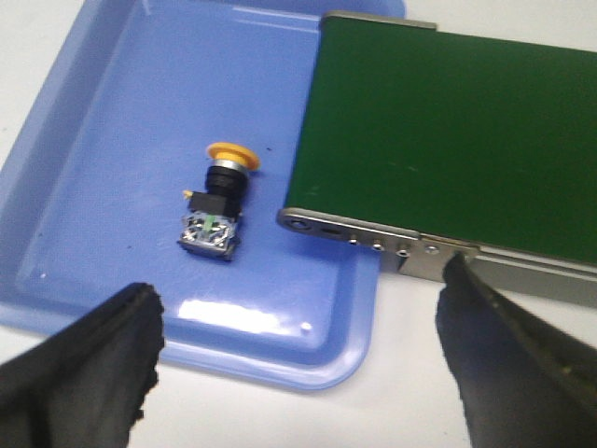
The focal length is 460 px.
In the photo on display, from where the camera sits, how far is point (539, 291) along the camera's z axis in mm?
298

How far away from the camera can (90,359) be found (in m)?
0.083

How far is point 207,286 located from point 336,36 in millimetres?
188

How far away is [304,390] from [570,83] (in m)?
0.246

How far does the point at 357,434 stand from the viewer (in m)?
0.279

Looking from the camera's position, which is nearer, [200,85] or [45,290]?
[45,290]

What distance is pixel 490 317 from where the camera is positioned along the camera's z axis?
0.306ft

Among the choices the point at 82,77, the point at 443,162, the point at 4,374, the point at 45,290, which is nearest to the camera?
the point at 4,374

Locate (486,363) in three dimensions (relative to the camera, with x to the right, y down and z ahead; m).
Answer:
(0.039, 0.033, 0.096)

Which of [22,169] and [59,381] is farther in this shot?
[22,169]

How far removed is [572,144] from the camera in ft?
0.888

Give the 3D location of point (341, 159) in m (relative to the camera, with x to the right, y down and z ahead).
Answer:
(0.025, -0.027, 0.271)

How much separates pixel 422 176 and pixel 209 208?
136 millimetres

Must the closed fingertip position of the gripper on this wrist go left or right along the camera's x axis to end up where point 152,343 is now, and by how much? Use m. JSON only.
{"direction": "left", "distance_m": 0.035}

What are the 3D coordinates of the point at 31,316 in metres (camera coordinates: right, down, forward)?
(-0.162, 0.067, 0.280)

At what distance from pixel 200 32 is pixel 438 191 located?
25.2 cm

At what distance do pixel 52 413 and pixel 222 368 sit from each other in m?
0.212

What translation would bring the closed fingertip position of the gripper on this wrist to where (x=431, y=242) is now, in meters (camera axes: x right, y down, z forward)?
(0.073, -0.013, 0.138)

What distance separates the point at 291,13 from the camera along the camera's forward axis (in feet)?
1.306

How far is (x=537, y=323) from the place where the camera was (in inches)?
3.45

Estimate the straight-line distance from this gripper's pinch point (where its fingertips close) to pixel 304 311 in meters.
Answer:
0.194

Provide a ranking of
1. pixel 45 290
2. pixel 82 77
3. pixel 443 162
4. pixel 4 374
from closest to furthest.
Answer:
pixel 4 374
pixel 443 162
pixel 45 290
pixel 82 77

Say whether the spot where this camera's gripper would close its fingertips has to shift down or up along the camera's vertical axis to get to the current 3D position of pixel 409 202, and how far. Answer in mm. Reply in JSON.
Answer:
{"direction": "up", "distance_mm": 35}

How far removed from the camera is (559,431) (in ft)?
0.232

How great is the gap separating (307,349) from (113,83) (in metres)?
0.258

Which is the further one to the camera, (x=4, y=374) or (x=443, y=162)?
(x=443, y=162)

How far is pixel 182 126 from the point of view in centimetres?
35.7
